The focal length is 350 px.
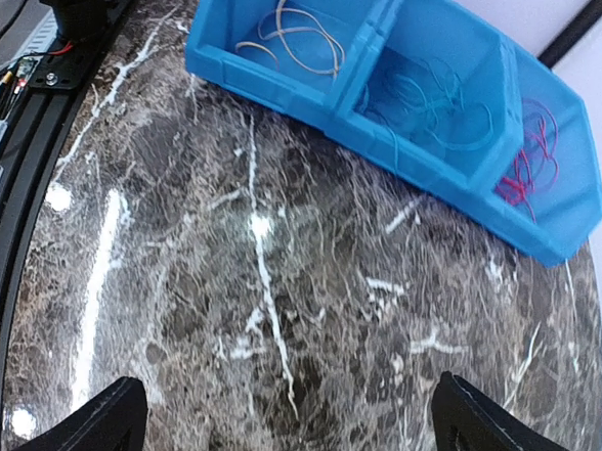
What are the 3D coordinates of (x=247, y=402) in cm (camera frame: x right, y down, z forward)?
(-4.0, 13.5, 24.2)

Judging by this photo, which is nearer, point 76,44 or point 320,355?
point 320,355

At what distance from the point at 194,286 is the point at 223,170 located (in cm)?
10.8

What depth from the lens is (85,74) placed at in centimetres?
30.3

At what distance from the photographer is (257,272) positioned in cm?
28.3

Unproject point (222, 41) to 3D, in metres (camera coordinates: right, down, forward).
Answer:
(-0.080, -0.191, 0.323)

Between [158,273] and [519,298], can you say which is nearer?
[158,273]

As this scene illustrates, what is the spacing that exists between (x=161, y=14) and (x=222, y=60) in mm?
180

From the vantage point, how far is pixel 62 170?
0.876 feet

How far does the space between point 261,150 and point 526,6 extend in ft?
1.843

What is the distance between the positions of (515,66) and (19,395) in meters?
0.580

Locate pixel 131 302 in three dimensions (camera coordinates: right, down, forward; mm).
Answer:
(-131, 60, 246)

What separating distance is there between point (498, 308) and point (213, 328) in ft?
0.950

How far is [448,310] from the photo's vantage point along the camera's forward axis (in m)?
0.315

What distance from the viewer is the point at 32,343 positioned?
0.210 m

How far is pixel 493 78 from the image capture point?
1.087 ft

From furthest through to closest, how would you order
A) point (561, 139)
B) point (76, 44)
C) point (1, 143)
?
point (561, 139) → point (76, 44) → point (1, 143)

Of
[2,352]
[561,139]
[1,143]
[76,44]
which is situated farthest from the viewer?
[561,139]

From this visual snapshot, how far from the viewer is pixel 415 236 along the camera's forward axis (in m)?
0.334

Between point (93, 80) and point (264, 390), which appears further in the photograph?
point (93, 80)

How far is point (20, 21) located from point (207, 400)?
1.699 feet

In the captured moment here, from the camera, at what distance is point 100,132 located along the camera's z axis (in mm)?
290

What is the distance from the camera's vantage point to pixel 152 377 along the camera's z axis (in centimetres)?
23.0
